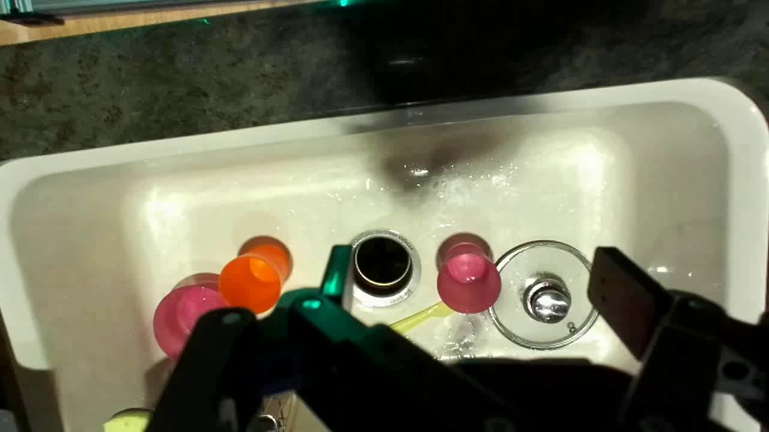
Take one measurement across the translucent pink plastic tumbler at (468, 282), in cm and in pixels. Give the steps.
Real span ≈ 9.4 cm
Opposite edges: (468, 241), (468, 312)
Span in pixels = 312 − 241 = 71 px
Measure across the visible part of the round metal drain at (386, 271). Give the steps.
Real span ≈ 10.8 cm
Opposite edges: (384, 230), (388, 305)
Span in pixels = √((388 − 384)² + (305 − 230)²) = 75 px
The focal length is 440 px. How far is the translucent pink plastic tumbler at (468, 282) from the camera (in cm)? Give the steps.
Distance = focal length × real span / span in pixels = 440 × 9.4 / 71 = 58.3 cm
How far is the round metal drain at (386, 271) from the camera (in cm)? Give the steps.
Distance = focal length × real span / span in pixels = 440 × 10.8 / 75 = 63.4 cm
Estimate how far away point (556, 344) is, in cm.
60.0
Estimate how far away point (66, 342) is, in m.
0.491
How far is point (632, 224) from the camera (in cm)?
55.4
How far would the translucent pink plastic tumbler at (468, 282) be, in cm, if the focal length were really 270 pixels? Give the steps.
Distance = focal length × real span / span in pixels = 270 × 9.4 / 71 = 35.7 cm
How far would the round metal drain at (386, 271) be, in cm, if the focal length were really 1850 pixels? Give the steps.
Distance = focal length × real span / span in pixels = 1850 × 10.8 / 75 = 266.4 cm
